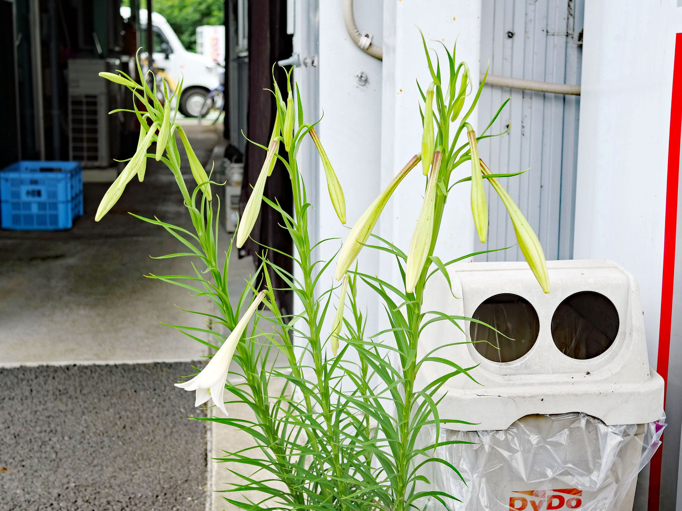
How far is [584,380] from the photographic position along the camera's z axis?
1662 millimetres

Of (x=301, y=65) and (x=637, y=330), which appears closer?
(x=637, y=330)

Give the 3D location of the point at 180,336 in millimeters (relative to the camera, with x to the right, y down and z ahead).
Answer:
(-763, 385, 3923)

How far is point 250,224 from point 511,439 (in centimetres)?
88

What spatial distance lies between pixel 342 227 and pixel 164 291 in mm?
2273

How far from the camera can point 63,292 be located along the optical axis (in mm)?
4541

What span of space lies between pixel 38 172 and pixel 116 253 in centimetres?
113

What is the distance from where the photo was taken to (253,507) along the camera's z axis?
1.45 meters

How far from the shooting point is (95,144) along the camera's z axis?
904 centimetres

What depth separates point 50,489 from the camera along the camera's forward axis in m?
2.51

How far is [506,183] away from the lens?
2.30 m

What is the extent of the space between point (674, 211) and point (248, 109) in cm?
245

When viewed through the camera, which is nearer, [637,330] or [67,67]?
[637,330]

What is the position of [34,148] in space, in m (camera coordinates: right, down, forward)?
(-2.93, -1.02, 7.89)

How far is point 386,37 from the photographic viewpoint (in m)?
2.14

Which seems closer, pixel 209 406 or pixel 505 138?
pixel 505 138

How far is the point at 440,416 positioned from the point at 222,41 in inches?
840

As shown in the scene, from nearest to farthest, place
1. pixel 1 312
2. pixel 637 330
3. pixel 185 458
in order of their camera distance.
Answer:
pixel 637 330
pixel 185 458
pixel 1 312

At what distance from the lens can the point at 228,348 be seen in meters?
1.09

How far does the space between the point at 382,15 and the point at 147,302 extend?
2495 mm

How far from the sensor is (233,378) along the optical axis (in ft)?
11.0

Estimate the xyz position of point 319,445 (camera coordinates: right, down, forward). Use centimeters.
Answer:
(-4, 37, 161)

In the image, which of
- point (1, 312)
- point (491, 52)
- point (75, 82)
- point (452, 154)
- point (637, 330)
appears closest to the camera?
point (452, 154)
